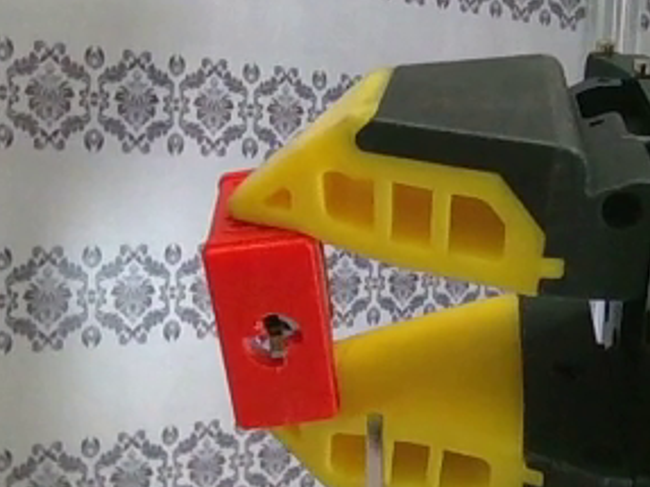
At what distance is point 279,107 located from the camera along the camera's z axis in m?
0.684

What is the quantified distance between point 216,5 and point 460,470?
537mm

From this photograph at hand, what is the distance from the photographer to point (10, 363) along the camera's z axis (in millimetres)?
594

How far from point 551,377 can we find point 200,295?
50.6 centimetres

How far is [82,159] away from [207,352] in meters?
0.168

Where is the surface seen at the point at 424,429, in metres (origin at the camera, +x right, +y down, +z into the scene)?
(0.019, 0.035, 0.166)

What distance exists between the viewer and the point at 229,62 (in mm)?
660

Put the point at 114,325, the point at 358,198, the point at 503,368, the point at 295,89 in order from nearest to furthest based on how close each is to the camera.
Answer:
the point at 358,198
the point at 503,368
the point at 114,325
the point at 295,89

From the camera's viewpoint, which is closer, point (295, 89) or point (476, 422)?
point (476, 422)

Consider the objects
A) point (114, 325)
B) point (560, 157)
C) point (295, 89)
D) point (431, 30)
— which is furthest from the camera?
point (431, 30)

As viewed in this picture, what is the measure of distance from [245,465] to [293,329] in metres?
0.553

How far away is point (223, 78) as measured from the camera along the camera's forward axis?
0.658 meters

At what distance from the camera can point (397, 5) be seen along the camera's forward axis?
28.81 inches

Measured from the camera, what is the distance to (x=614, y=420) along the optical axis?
165 mm

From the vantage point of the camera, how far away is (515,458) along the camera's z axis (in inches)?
6.24

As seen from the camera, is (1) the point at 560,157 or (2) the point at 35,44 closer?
(1) the point at 560,157

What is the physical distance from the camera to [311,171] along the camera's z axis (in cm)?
15.5

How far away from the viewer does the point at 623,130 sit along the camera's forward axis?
0.151 m

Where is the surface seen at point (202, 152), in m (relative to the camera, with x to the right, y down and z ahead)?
(-0.089, -0.066, 0.655)

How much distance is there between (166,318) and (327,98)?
21.2cm

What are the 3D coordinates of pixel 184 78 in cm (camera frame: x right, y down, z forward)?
(-10.0, -11.8, 64.3)

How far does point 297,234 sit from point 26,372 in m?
0.488

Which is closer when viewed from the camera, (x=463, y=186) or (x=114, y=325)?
(x=463, y=186)
